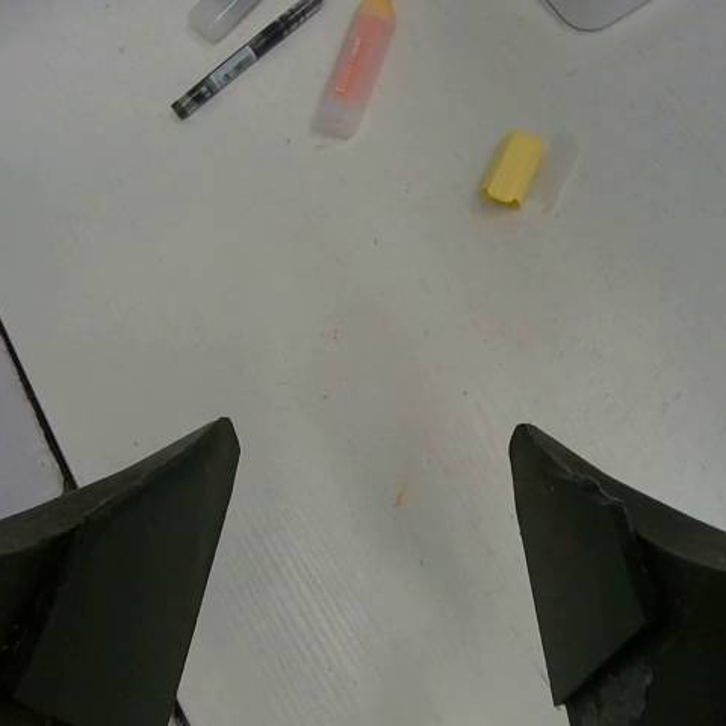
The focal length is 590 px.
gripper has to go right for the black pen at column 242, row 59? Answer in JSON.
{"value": false}
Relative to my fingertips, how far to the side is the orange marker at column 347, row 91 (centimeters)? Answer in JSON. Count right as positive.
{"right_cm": -2.3}
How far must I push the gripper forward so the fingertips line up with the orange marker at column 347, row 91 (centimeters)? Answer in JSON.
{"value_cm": 24.7}
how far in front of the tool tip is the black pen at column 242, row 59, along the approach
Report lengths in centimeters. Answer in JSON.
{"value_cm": 27.7}
